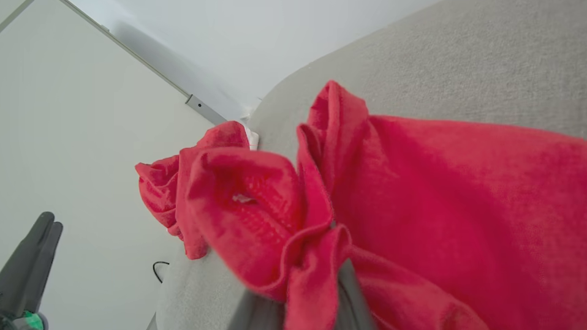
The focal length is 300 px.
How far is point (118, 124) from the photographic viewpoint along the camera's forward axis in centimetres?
98.4

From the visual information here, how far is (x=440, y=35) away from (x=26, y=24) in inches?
43.91

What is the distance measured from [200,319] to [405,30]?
377 millimetres

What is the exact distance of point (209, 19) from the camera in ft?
2.848

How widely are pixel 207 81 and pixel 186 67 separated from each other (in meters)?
0.088

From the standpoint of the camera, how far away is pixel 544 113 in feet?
0.506

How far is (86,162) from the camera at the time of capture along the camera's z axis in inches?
36.63

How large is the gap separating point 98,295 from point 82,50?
75.2 cm

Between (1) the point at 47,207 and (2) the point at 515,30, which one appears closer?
(2) the point at 515,30

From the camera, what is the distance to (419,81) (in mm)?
248

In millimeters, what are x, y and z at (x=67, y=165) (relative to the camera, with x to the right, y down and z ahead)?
(-667, 2, 903)

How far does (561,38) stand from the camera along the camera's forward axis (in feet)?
0.573

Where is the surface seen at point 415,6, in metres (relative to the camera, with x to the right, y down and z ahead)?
(0.236, -0.308, 0.573)

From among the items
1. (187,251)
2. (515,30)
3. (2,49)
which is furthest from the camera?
(2,49)

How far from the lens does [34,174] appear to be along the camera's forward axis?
85.9 centimetres

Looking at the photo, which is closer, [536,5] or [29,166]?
[536,5]

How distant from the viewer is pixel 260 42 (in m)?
0.869

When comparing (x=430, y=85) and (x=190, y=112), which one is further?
(x=190, y=112)

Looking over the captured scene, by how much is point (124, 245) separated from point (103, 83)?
1.703 ft

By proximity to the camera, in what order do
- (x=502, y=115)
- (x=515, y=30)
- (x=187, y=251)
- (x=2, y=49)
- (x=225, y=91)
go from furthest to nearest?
(x=225, y=91) > (x=2, y=49) > (x=187, y=251) > (x=515, y=30) > (x=502, y=115)

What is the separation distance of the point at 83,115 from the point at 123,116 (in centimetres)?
10.7

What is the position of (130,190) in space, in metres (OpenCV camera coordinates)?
(-0.526, 0.082, 0.984)

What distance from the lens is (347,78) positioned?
35.7cm
